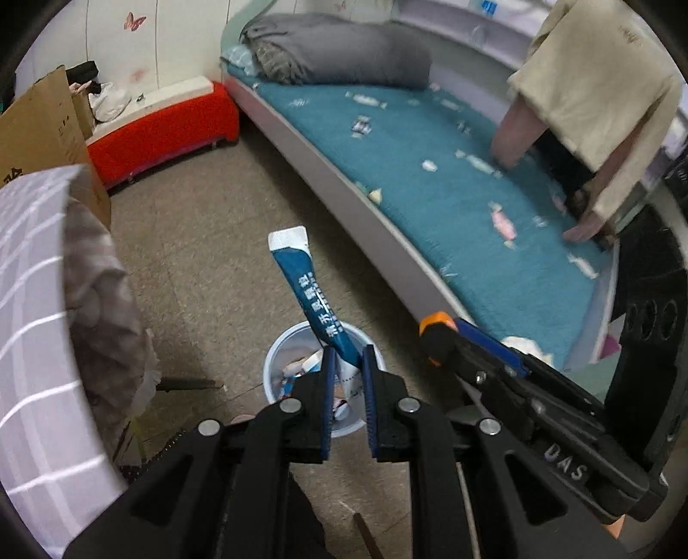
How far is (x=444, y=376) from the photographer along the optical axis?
0.814 m

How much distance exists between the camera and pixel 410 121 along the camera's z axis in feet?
2.687

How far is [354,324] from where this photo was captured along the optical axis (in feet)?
2.811

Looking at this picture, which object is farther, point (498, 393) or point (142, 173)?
point (142, 173)

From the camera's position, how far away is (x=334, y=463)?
2.067 feet

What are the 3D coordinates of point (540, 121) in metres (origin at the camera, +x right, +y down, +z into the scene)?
(0.580, -0.496, 0.507)

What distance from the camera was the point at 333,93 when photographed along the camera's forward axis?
0.844 metres

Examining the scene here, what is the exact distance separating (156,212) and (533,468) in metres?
1.323

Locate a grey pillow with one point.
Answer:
(339, 51)

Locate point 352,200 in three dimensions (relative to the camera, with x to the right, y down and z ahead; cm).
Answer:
(1.5, -20.6, 60.7)

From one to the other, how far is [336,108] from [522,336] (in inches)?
34.48

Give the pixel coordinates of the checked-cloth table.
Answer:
(35, 345)

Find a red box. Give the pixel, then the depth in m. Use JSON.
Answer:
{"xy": [163, 128], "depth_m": 0.854}

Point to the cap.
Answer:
(434, 320)

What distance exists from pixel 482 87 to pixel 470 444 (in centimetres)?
175.7

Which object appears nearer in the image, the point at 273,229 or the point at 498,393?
the point at 498,393

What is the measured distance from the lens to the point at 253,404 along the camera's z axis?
673 millimetres

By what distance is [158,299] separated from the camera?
754 millimetres

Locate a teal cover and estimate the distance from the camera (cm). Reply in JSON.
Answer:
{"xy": [451, 180], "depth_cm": 64.1}

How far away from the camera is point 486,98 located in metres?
1.086

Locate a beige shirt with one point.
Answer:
(602,86)

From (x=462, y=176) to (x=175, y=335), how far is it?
1016mm

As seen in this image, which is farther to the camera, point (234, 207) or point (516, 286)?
point (234, 207)
